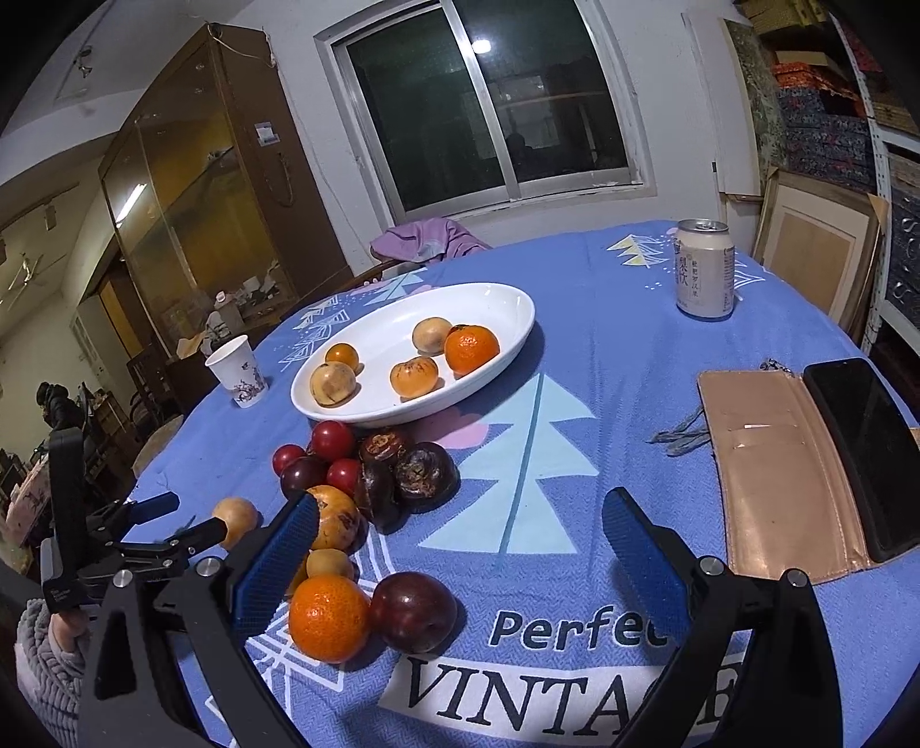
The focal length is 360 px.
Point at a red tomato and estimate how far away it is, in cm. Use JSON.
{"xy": [333, 440], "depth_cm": 23.7}
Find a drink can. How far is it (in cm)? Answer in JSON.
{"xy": [704, 250], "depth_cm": 24.3}
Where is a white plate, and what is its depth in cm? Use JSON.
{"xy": [381, 336], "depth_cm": 43.1}
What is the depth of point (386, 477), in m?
0.200
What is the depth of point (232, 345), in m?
0.434
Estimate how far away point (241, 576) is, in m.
0.064
